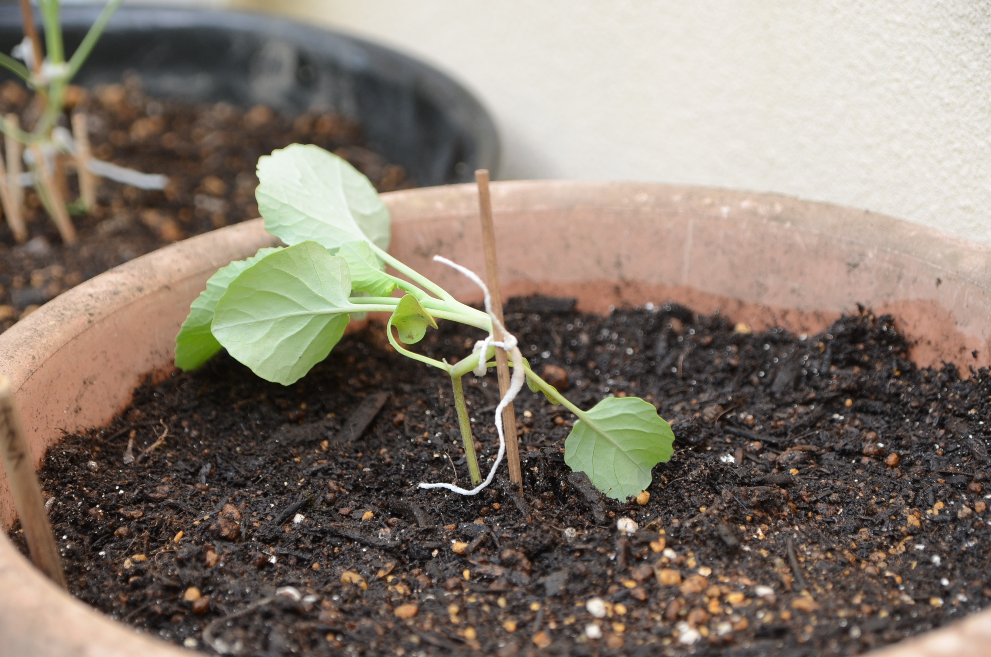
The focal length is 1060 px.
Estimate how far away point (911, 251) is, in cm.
45.8
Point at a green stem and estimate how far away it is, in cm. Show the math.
Location: (428, 305)
Endpoints: (348, 300), (490, 319)
Apparent span = √((490 − 348)² + (319 − 300)²) = 143 px
Real span ≈ 5.5 cm
Depth = focal length × real span ÷ apparent span = 1060 × 5.5 ÷ 143 = 40.8 cm
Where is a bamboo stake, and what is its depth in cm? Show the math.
Location: (496, 329)
Endpoints: (481, 169), (519, 487)
Apparent span = √((519 − 481)² + (487 − 169)²) = 320 px
Real span ≈ 11.8 cm
Depth = focal length × real span ÷ apparent span = 1060 × 11.8 ÷ 320 = 39.1 cm
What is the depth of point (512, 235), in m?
0.523
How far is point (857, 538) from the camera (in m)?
0.395
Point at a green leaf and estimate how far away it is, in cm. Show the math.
Location: (285, 312)
Endpoints: (237, 358), (343, 258)
Apparent span = √((343 − 237)² + (358 − 258)²) = 146 px
Real span ≈ 5.6 cm
Depth = focal length × real span ÷ apparent span = 1060 × 5.6 ÷ 146 = 40.7 cm
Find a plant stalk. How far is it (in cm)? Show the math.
Location: (466, 431)
Endpoints: (455, 376), (477, 484)
Apparent span = √((477 − 455)² + (484 − 376)²) = 110 px
Real span ≈ 4.2 cm
Depth = focal length × real span ÷ apparent span = 1060 × 4.2 ÷ 110 = 40.5 cm
